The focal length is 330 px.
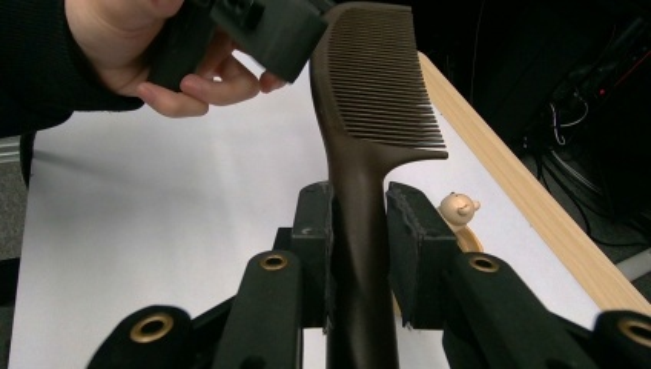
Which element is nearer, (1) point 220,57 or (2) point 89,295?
(1) point 220,57

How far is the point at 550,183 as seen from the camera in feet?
4.938

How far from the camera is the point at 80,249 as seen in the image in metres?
0.286

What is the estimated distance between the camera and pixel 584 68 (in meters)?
1.303

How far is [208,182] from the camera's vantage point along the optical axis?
1.152 ft

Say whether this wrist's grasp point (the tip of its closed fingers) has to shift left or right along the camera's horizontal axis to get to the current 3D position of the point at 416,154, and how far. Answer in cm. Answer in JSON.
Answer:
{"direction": "right", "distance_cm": 2.1}

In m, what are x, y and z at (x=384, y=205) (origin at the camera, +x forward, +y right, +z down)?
(0.095, 0.017, 0.006)

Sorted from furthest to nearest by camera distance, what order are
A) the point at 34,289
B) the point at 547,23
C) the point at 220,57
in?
the point at 547,23 → the point at 34,289 → the point at 220,57

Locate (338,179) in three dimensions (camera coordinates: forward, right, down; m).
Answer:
(0.096, 0.004, -0.001)

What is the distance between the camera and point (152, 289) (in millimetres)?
278

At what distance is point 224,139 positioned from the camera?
1.287 feet

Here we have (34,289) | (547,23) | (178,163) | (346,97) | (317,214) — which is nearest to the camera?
(317,214)

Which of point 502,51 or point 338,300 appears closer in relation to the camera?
point 338,300

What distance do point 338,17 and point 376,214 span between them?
0.409 ft

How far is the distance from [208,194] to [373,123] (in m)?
0.265

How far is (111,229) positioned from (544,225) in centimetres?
49.4

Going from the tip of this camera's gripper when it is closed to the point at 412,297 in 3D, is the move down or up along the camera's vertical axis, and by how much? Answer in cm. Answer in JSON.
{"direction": "down", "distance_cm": 1.8}

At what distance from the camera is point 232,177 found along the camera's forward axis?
36.0 cm

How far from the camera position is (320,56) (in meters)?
0.159

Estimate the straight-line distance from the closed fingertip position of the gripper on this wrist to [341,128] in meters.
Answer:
0.026

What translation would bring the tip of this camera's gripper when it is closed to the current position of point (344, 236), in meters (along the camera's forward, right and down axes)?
(-0.023, -0.004, 0.007)

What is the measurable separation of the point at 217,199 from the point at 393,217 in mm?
284

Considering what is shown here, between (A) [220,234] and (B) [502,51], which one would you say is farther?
(B) [502,51]

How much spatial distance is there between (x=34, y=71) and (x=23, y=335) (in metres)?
0.190

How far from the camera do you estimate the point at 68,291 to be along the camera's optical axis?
26.5cm

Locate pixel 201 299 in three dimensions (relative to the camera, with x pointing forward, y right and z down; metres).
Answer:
(0.280, -0.104, 0.097)

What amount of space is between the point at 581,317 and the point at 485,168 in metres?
0.212
